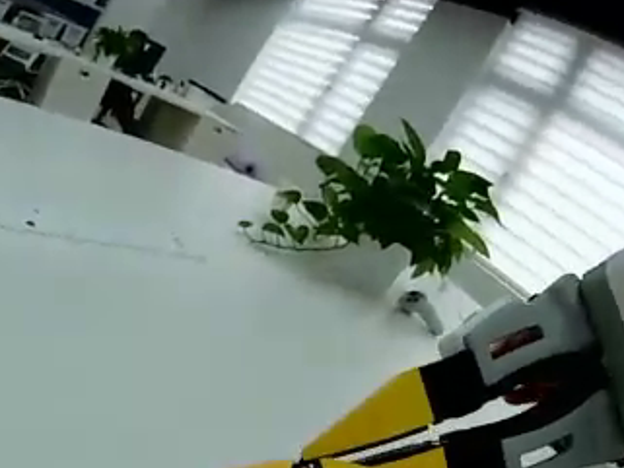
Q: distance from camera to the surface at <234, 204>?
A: Maybe 36.2 inches.
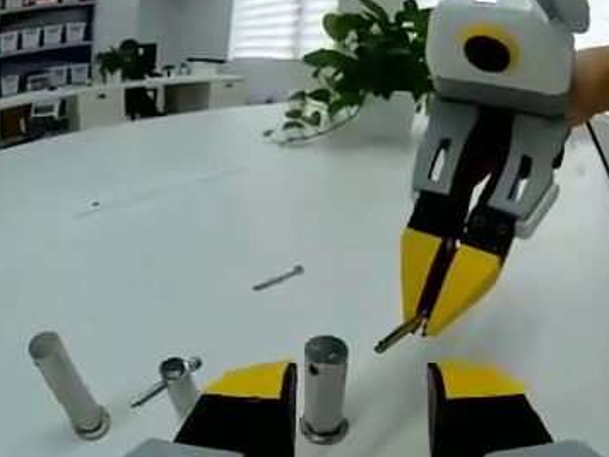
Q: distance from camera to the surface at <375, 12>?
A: Maybe 29.5 inches.
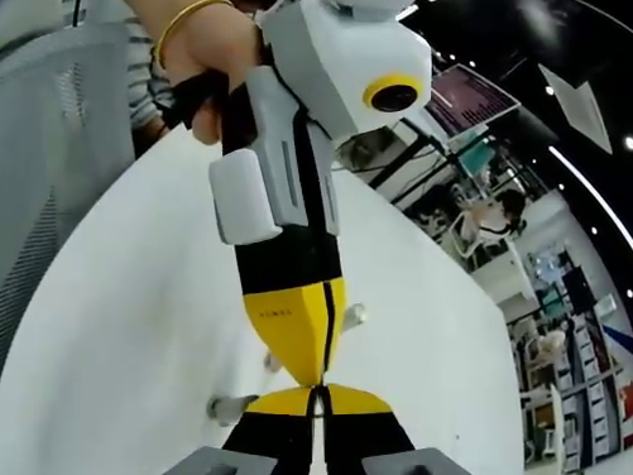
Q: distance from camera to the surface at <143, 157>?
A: Maybe 10.0 inches.
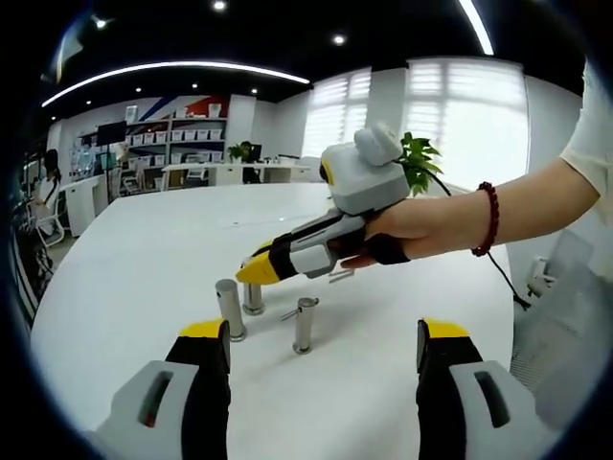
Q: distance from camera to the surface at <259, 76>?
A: Maybe 148.0 inches.
